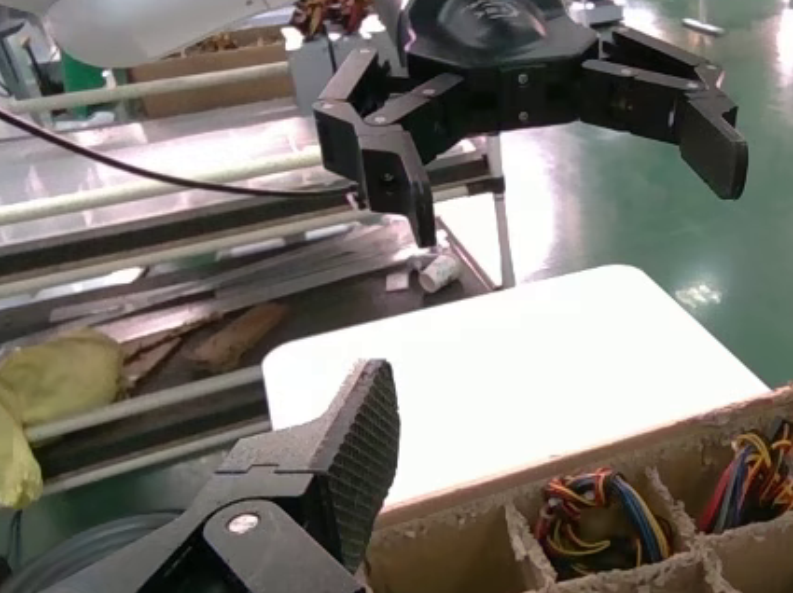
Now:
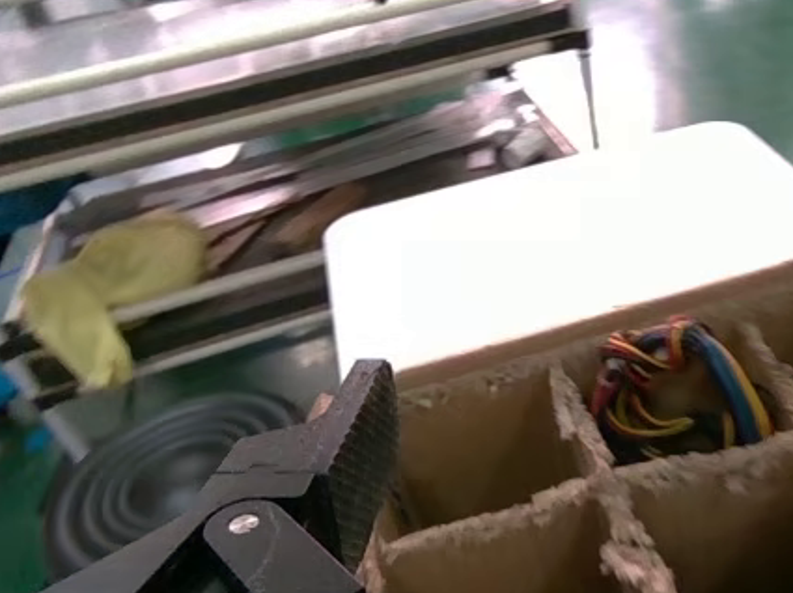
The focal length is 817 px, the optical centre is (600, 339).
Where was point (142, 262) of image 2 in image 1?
[59, 379]
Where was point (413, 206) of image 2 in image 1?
[345, 336]
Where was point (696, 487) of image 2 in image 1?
out of view
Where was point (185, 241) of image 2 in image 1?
[103, 358]
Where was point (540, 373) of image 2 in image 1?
[497, 509]
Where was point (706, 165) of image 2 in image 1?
[610, 305]
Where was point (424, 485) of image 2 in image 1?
out of view
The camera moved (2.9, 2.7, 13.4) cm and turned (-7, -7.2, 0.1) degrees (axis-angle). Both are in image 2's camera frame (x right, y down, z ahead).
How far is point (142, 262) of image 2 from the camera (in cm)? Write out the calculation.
Same point in image 1: (59, 379)
Lens distortion: small
Corrected for the turn = (59, 379) rotated by (7, 7.2, -0.1) degrees = (195, 280)
Disparity in x = 195 − 142 = 53 px
Pixels from centre = 195 − 600 = -405 px
Depth = (focal length × move right − pixels from centre × move ahead) / disparity = (817 × 2.9 − (-405) × 13.4) / 53 = (2369.3 − (-5427)) / 53 = 7796.3 / 53 = 147.1 cm
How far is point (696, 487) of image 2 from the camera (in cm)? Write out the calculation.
Same point in image 1: out of view, so can't triangulate
Depth by eye ≈ 33.7 cm
